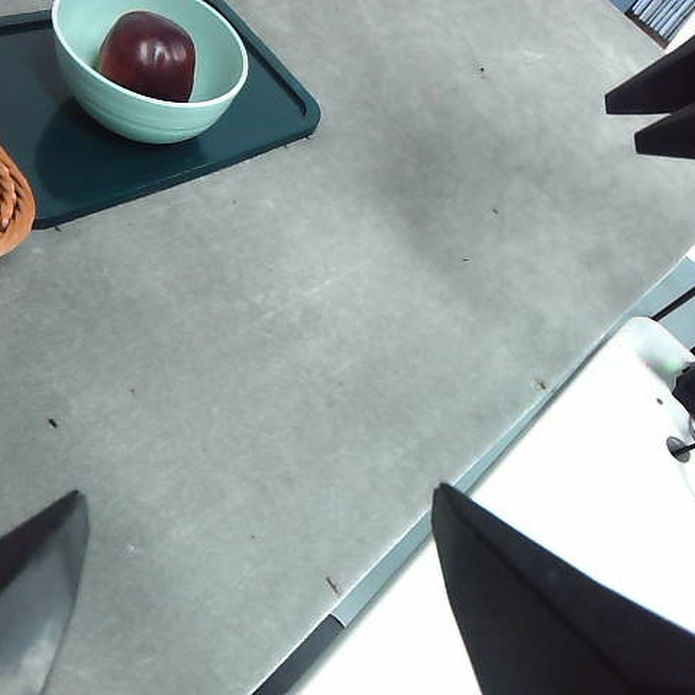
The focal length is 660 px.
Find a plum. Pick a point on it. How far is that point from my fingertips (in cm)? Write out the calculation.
Where the fingertips would meet: at (267, 506), depth ≈ 12.3 cm
Plum: at (152, 55), depth ≈ 39.4 cm
Ahead = object depth − fingertip depth = 39.4 − 12.3 = 27.1 cm
Right of the fingertips ≈ -6.7 cm
Down from the fingertips ≈ -20.5 cm
Straight-line distance = √(ahead² + right² + down²) = √(27.1² + (-6.7)² + (-20.5)²) = 34.6 cm
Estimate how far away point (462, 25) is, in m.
0.685
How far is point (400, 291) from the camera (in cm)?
45.1
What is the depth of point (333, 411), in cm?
38.2
